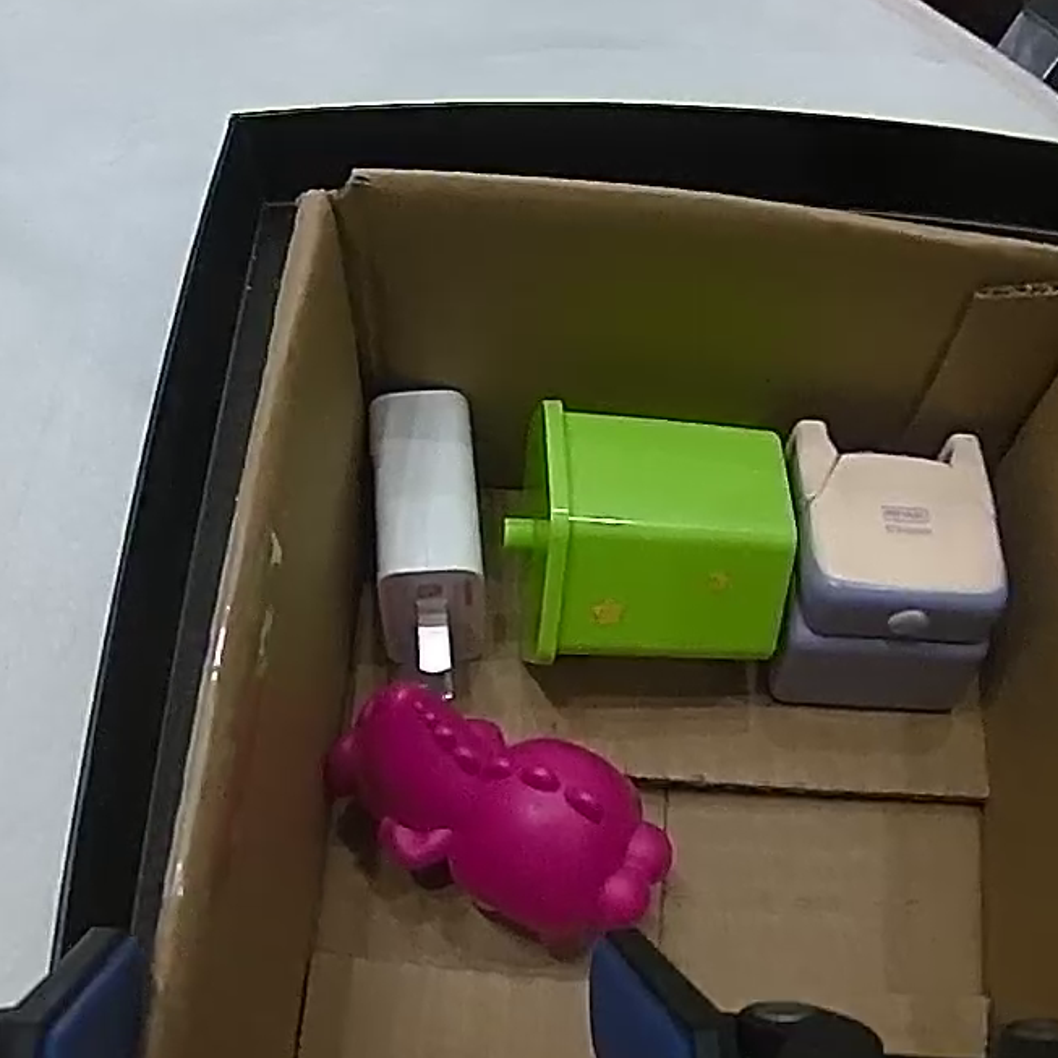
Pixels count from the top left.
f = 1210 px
- After applying np.flipud to the image, which would appear higher, the magenta toy or the green block near 656,533?
Options: the green block | the magenta toy
- the magenta toy
- With y growing downward, would a filter keeping objects whose y is smaller than the y of the green block near 656,533 keep the magenta toy?
Options: no | yes
- no
